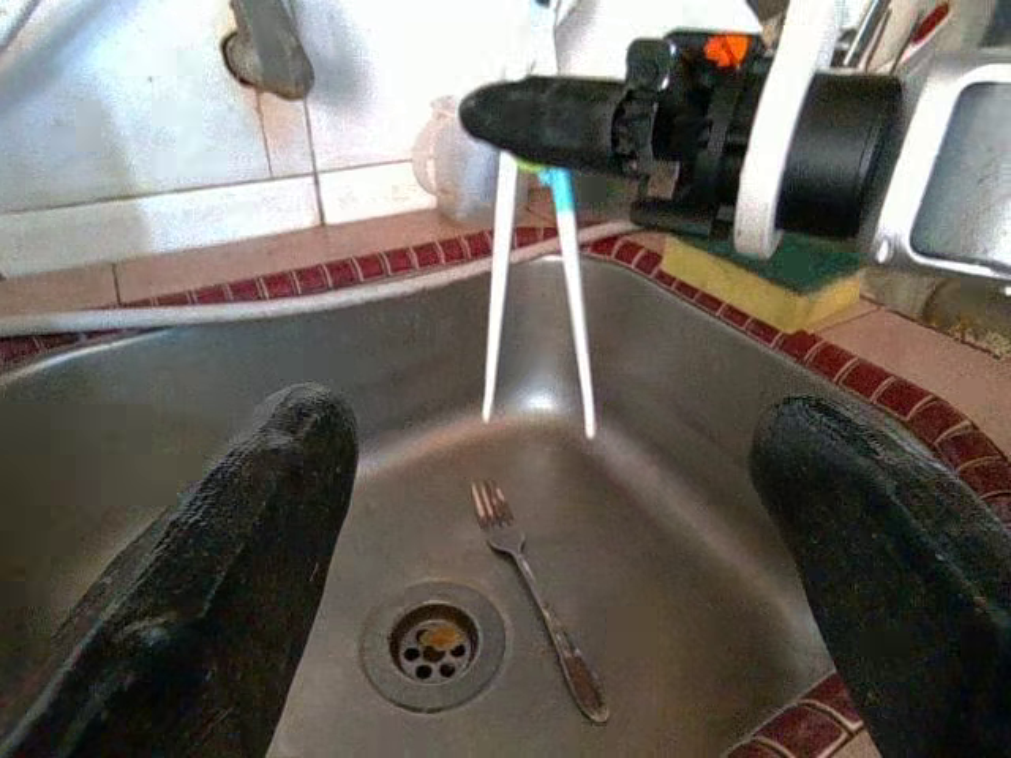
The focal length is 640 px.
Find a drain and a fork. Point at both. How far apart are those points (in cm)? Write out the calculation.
Drain: pixel (433, 640), depth ≈ 36.8 cm
Fork: pixel (503, 536), depth ≈ 42.4 cm
Offset across the image ≈ 6.1 cm
Depth offset = 42.4 − 36.8 = 5.6 cm
Distance = √(offset across the image² + depth offset²) = √(6.1² + 5.6²) = 8.3 cm
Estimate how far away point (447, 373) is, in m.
0.455
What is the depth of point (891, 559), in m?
0.069
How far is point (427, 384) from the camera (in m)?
0.451
